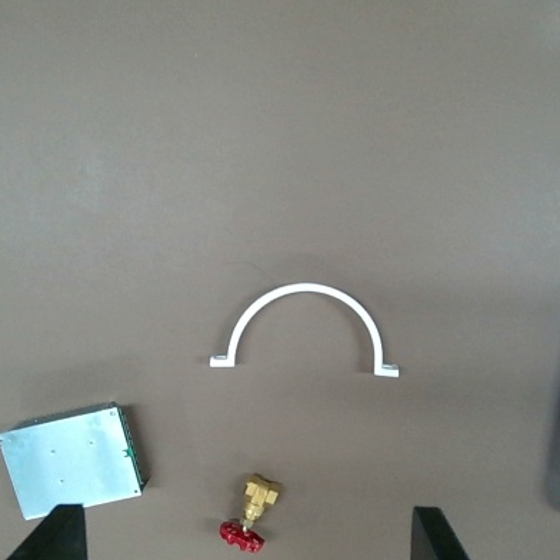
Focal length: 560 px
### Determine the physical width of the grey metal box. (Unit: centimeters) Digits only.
13.6

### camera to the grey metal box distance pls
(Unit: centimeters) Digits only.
57.6

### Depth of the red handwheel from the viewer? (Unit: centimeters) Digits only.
59.5

